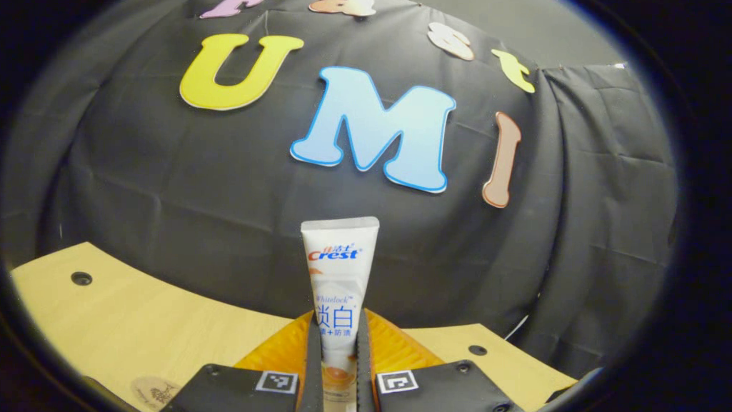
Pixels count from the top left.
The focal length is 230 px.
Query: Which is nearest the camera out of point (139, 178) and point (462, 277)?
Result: Point (139, 178).
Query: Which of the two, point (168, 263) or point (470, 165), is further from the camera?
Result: Point (470, 165).
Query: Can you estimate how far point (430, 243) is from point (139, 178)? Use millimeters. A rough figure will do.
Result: ~847 mm.
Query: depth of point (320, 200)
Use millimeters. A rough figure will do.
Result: ~546 mm.
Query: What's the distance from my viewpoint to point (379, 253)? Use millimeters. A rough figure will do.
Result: ~559 mm.
